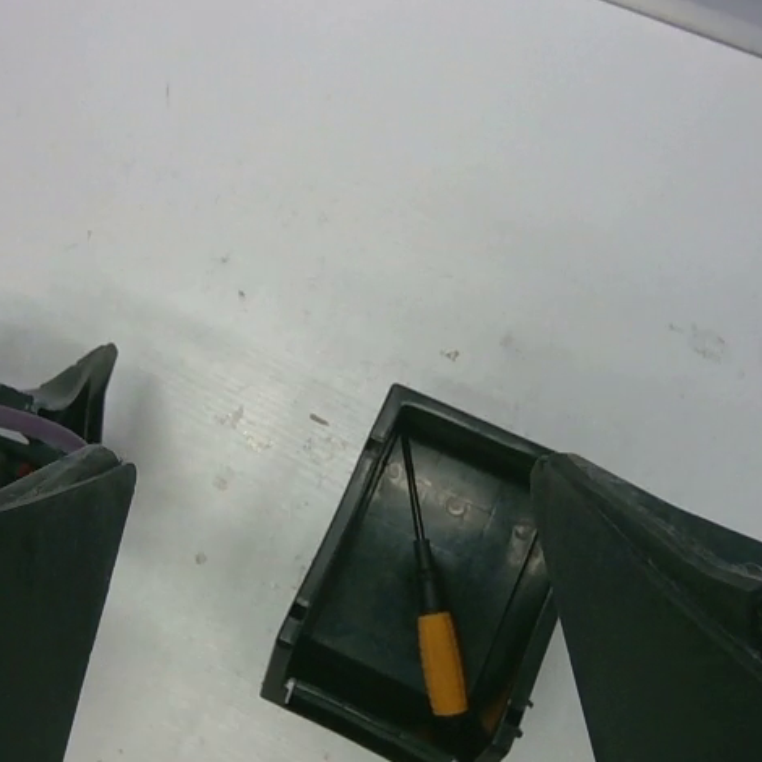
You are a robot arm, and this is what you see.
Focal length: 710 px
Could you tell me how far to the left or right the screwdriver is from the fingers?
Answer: Best guess: 5.7 centimeters to the right.
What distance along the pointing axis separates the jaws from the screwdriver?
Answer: The screwdriver is 4.8 centimeters ahead.
